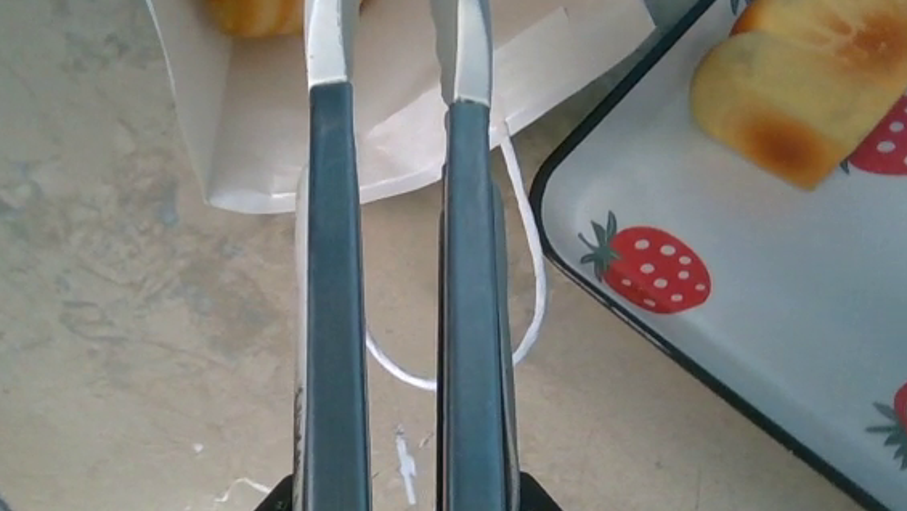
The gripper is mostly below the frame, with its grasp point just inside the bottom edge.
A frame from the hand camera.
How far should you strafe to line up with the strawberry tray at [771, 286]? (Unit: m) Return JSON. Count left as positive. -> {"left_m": -0.168}
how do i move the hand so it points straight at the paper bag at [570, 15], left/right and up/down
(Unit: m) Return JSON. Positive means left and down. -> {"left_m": -0.065, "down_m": -0.055}
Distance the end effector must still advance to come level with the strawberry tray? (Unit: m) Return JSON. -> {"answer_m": 0.189}
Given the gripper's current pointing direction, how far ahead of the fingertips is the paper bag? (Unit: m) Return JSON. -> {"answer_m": 0.208}
